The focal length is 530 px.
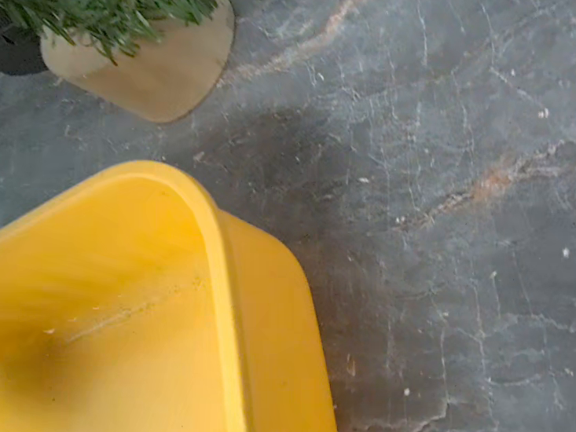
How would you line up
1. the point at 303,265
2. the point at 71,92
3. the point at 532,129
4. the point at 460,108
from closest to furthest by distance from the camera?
1. the point at 532,129
2. the point at 460,108
3. the point at 303,265
4. the point at 71,92

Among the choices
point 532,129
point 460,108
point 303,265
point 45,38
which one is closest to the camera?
point 532,129

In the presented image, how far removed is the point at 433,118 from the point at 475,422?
0.11 meters

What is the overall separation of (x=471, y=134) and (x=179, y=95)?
15.3cm

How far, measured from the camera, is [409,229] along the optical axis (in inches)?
7.87

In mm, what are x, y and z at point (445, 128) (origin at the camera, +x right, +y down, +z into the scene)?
(62, -33, 201)

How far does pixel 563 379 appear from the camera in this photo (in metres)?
0.15

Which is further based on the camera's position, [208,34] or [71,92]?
[71,92]

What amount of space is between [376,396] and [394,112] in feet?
0.34

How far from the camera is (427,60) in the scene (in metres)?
0.21

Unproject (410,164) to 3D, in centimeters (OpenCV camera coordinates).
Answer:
(4.9, -1.9, 20.6)

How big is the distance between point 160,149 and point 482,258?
0.18 meters

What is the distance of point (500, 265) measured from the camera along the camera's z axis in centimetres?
17.5

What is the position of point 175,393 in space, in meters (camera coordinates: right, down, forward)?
(-0.043, 0.068, 0.247)

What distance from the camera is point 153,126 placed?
1.015ft

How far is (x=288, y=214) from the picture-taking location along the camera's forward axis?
23.8cm

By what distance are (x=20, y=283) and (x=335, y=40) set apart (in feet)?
0.54

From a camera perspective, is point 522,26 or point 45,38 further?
point 45,38

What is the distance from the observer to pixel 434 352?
183 mm

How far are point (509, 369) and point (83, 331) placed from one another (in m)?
0.21

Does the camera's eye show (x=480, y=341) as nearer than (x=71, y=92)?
Yes

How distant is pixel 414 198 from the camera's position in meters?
0.20

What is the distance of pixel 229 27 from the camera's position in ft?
0.94
